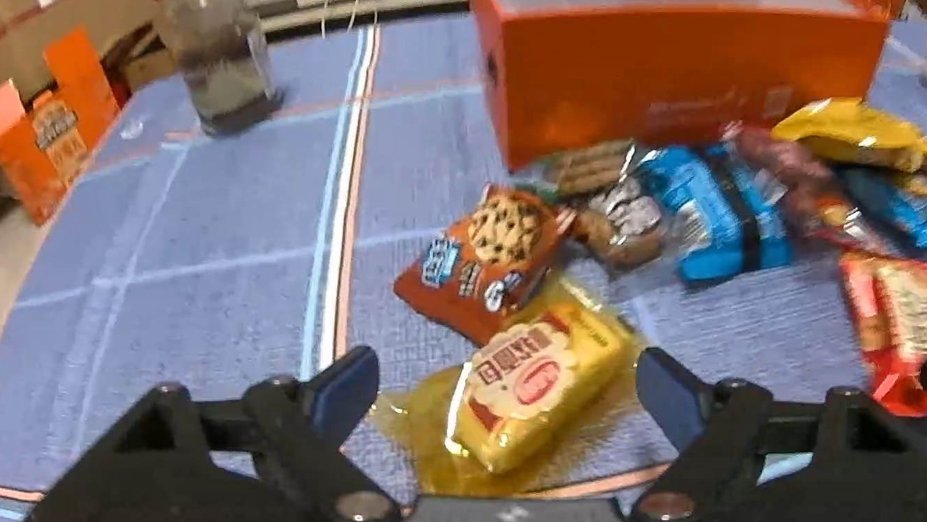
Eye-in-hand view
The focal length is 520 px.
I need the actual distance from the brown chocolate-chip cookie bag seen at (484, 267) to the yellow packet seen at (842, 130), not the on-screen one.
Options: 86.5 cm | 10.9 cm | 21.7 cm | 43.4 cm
21.7 cm
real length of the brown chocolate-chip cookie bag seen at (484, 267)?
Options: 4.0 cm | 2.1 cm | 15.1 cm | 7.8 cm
7.8 cm
